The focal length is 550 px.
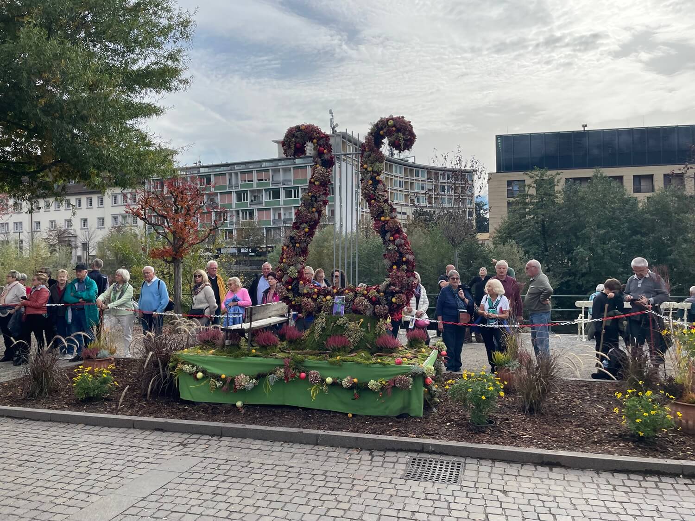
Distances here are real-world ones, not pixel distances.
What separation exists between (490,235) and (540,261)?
1033 centimetres

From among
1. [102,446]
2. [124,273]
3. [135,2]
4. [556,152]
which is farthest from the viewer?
[556,152]

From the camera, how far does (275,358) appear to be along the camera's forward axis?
7277 mm

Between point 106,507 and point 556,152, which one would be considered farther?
point 556,152

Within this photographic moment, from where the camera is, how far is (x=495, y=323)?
941cm

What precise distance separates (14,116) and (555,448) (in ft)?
35.3

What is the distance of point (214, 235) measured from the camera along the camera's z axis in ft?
83.6

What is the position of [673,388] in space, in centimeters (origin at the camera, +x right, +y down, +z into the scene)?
(378, 149, 641)

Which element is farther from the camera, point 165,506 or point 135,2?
point 135,2

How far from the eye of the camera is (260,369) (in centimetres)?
730

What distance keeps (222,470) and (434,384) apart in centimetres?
298

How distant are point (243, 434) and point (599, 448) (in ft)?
13.0

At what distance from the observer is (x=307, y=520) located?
4.45 metres

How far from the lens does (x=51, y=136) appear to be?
411 inches

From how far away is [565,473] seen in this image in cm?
536

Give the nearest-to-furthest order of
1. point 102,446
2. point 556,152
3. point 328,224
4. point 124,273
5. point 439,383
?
point 102,446, point 439,383, point 124,273, point 328,224, point 556,152

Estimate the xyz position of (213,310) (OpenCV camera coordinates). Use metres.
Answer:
(-2.72, 1.02, 11.27)

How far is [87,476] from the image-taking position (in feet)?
17.9

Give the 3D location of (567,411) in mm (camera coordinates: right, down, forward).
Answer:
(2766, 1894, 6969)

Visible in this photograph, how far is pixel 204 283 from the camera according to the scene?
11.2 m

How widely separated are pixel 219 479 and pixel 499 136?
206 ft

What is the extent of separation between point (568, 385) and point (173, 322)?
21.7 feet

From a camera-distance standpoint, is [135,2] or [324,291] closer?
[324,291]
